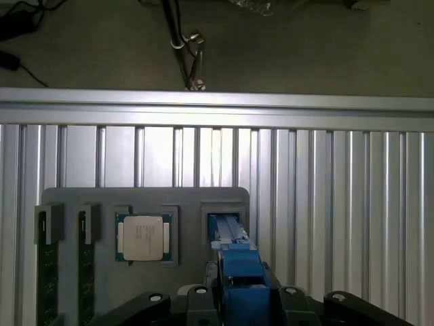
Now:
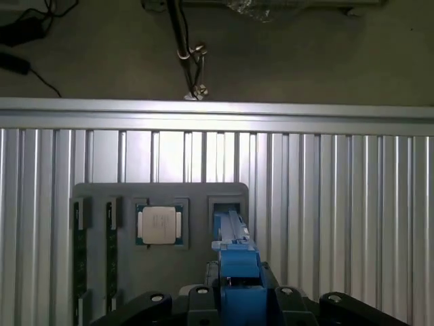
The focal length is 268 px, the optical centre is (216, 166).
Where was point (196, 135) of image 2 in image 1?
[187, 131]
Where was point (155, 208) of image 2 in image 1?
[139, 218]
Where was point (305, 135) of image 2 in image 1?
[315, 131]
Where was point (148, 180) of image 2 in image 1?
[131, 185]
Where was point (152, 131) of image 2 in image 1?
[137, 127]
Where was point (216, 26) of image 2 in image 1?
[215, 20]
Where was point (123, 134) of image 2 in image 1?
[103, 130]
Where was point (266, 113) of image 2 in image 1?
[268, 106]
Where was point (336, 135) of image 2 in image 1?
[351, 131]
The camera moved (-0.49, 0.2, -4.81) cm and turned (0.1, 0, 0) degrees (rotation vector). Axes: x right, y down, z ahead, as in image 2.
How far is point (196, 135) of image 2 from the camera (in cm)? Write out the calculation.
In image 1: (187, 131)
Lens distortion: small
Corrected for the turn = (187, 131) rotated by (-0.1, 0, 0) degrees = (187, 131)
Shift in x = 187 - 196 = -9 px, too small to triangulate
Depth ≈ 32.4 cm
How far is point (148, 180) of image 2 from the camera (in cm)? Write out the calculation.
In image 1: (131, 185)
Lens distortion: small
Corrected for the turn = (131, 185) rotated by (-0.1, 0, 0) degrees = (131, 185)
Shift in x = 131 - 148 = -17 px
Pixels from centre = 131 - 216 = -85 px
Depth = (focal length * move right - pixels from centre * move ahead) / shift = (268 * (-0.49) - (-85) * (-4.81)) / (-17) = (-131.32 - 408.85) / (-17) = -540.17 / (-17) = 31.8 cm
